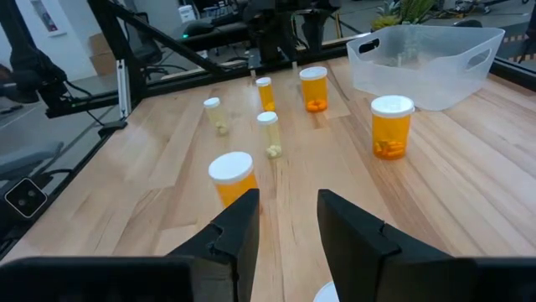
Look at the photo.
To grasp the round white cap near (231, 167), the gripper must open about 45 millimeters.
In this image, the depth of the round white cap near (231, 167) is roughly 265 millimeters.
